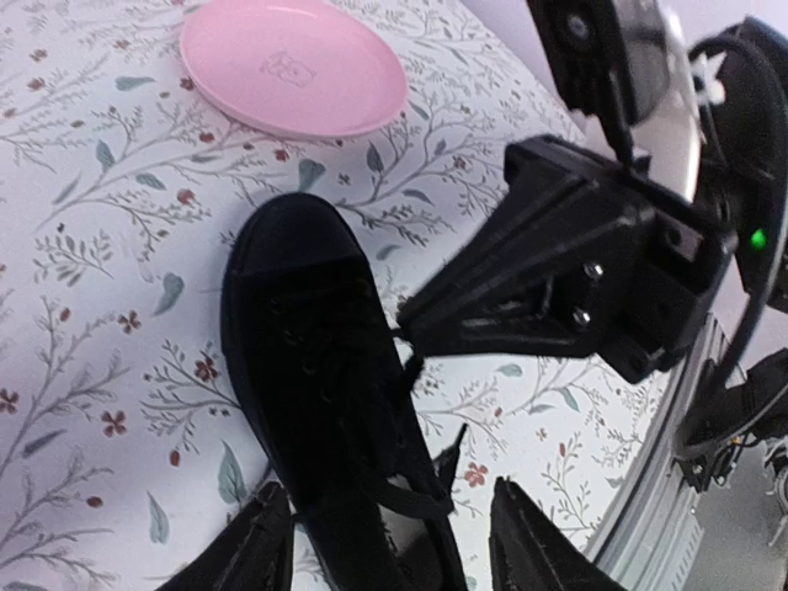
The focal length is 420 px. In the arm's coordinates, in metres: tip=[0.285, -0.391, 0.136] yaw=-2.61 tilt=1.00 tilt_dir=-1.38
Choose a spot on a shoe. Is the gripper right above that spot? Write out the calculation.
Shoe: at (321, 382)
Going straight down, the gripper lands at: (278, 491)
Error right in the image ≈ 0.008 m
Error up in the image ≈ 0.051 m
Image right, in the arm's axes = (cos(yaw), sin(yaw)) = (cos(-2.61), sin(-2.61)) = (-0.862, -0.507)
Image up, in the arm's axes = (-sin(yaw), cos(yaw)) = (0.507, -0.862)
Move = error right × image right + error up × image up = 0.008 × (-0.862, -0.507) + 0.051 × (0.507, -0.862) = (0.019, -0.048) m
Target = tip + move = (0.285, -0.391) + (0.019, -0.048) = (0.304, -0.439) m
Distance to move = √(0.019² + (-0.048)²) = 0.052 m
Lined up (within 0.02 m)? 0.052 ≥ 0.02, so no
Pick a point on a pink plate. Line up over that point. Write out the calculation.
Pink plate: at (293, 68)
Going straight down, the gripper lands at: (278, 491)
Error right in the image ≈ -0.032 m, after correcting for the viewing angle (in raw pixels, the point is right of the landing spot)
Error up in the image ≈ 0.318 m
Image right, in the arm's axes = (cos(yaw), sin(yaw)) = (cos(-2.61), sin(-2.61)) = (-0.862, -0.507)
Image up, in the arm's axes = (-sin(yaw), cos(yaw)) = (0.507, -0.862)
Move = error right × image right + error up × image up = -0.032 × (-0.862, -0.507) + 0.318 × (0.507, -0.862) = (0.189, -0.258) m
Target = tip + move = (0.285, -0.391) + (0.189, -0.258) = (0.474, -0.649) m
Distance to move = √(0.189² + (-0.258)²) = 0.320 m
Lined up before moving (within 0.02 m)? 0.320 ≥ 0.02, so no
